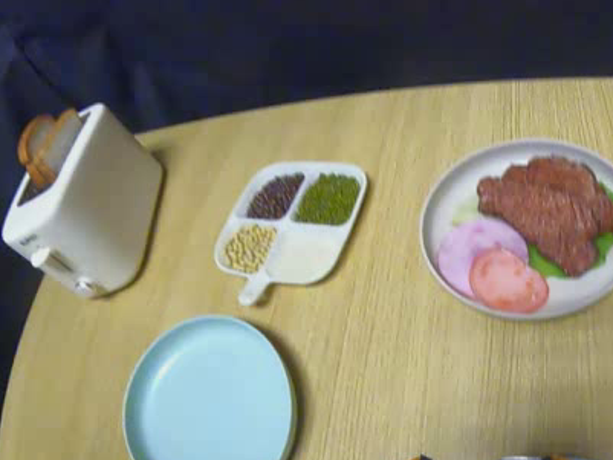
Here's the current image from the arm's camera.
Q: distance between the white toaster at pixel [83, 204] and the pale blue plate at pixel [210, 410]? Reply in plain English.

Between the white toaster at pixel [83, 204] and the pale blue plate at pixel [210, 410], the distance is 30.1 cm.

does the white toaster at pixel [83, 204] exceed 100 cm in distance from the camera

No

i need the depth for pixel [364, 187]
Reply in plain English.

The distance from the camera to pixel [364, 187] comes out to 54.1 cm.

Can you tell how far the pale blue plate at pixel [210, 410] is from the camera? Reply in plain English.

The estimated depth of the pale blue plate at pixel [210, 410] from the camera is 45.8 cm.

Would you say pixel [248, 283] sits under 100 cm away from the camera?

Yes

